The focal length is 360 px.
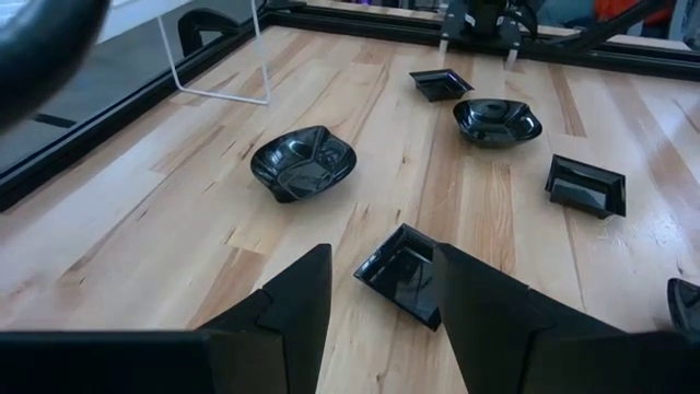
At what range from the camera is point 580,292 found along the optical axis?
246 millimetres

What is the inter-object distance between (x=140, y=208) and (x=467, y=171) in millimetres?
294

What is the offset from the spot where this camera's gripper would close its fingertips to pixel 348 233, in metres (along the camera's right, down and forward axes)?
(-0.013, 0.007, 0.171)

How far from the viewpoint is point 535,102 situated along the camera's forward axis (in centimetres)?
44.9

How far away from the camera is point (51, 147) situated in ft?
1.063

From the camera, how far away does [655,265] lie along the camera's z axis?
265 millimetres

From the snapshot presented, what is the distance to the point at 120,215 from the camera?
28.8 cm

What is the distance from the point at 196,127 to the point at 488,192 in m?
0.309

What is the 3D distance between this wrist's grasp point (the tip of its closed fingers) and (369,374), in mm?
124

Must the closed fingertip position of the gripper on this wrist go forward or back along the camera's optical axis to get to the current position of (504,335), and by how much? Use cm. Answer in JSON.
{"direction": "back", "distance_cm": 4.3}

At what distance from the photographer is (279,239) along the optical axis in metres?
0.274

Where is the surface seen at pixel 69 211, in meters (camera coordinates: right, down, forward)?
(-0.232, 0.009, 0.288)

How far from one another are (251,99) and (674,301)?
1.414 ft

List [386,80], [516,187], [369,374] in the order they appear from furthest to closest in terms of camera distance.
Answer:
[386,80] > [516,187] > [369,374]

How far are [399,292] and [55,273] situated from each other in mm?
241

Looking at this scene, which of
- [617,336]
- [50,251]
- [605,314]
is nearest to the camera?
[617,336]

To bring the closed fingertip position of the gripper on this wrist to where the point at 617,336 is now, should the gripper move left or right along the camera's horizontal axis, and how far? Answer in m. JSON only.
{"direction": "right", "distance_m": 0.022}

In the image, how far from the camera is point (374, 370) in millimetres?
205

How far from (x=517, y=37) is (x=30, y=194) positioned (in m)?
0.629

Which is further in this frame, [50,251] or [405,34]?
[405,34]

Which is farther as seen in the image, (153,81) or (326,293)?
(153,81)

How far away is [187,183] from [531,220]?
0.301 m

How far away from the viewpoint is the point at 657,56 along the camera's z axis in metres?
0.526

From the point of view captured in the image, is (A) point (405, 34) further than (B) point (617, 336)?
Yes

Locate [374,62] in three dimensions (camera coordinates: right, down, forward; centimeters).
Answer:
(3.3, -20.4, 52.5)

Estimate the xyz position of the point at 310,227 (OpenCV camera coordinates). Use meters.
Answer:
(-0.034, 0.021, 0.285)

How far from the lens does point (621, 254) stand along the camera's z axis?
27.2 centimetres
